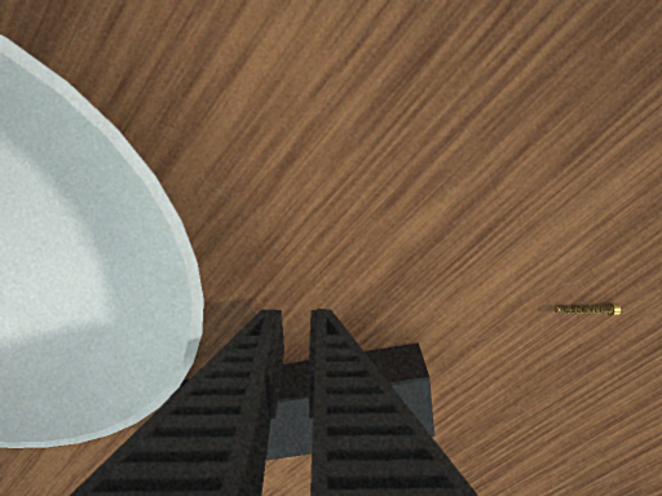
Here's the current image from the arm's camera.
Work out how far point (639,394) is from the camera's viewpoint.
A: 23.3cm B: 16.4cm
B: 16.4cm
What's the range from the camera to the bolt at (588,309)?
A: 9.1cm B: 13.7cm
B: 13.7cm
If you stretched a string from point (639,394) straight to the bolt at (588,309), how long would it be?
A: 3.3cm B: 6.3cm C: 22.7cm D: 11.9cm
B: 6.3cm
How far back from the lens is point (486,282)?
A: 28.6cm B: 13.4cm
B: 13.4cm
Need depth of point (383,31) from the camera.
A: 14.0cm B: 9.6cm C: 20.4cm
B: 9.6cm
